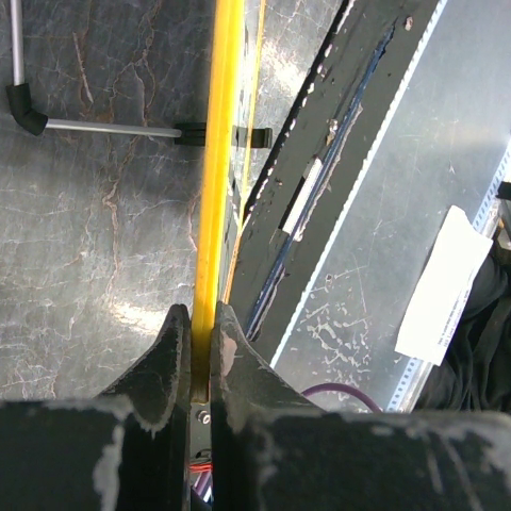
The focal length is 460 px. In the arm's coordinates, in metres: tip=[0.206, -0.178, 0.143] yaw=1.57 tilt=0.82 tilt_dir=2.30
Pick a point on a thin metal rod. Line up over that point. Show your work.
Thin metal rod: at (54, 122)
Spot straight below the gripper: (43, 219)
Error right in the image ≈ 0.012 m
Error up in the image ≈ 0.051 m
Image right, in the arm's axes = (cos(yaw), sin(yaw)) = (cos(1.57), sin(1.57)) = (0.001, 1.000)
Image up, in the arm's axes = (-sin(yaw), cos(yaw)) = (-1.000, 0.001)
Move = error right · image right + error up · image up = 0.012 · (0.001, 1.000) + 0.051 · (-1.000, 0.001) = (-0.051, 0.012) m
Target = tip + move = (0.206, -0.178) + (-0.051, 0.012) = (0.155, -0.166) m
Length of the move = √((-0.051)² + 0.012²) = 0.052 m
Lined up before moving (within 0.02 m)? 0.052 ≥ 0.02, so no
